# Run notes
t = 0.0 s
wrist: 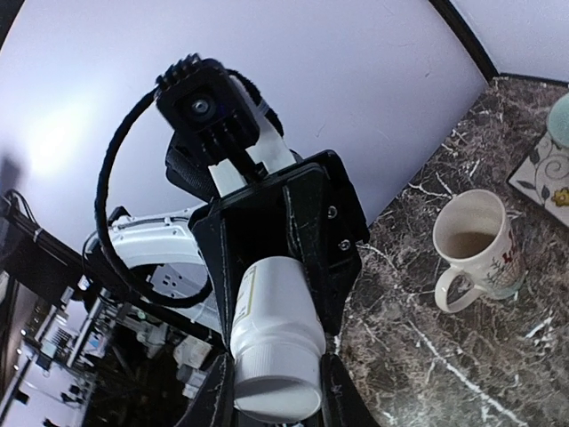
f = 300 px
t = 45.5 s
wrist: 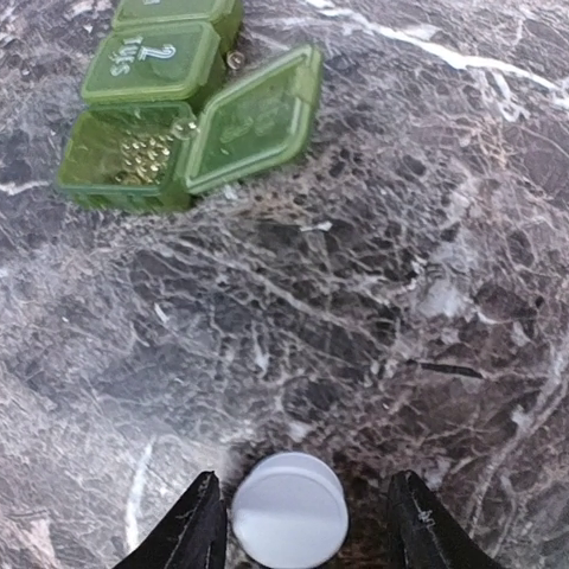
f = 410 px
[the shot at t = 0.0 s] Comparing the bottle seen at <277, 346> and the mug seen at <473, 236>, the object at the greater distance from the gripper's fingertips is the mug.
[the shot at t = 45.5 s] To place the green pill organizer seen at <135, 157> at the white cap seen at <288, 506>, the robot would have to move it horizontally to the right in the image.
